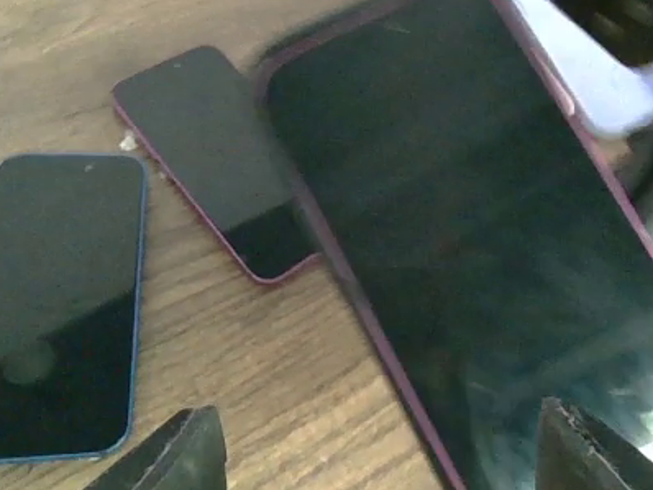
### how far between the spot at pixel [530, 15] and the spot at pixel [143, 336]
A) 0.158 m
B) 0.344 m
B)

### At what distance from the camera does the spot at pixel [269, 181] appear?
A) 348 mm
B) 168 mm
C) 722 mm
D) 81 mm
A)

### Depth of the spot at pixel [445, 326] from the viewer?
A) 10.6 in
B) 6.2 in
B)

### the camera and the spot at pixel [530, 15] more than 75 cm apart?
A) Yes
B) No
B)

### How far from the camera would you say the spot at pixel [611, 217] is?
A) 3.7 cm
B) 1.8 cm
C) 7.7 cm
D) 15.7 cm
D)

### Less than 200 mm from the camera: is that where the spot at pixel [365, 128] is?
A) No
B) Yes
B)

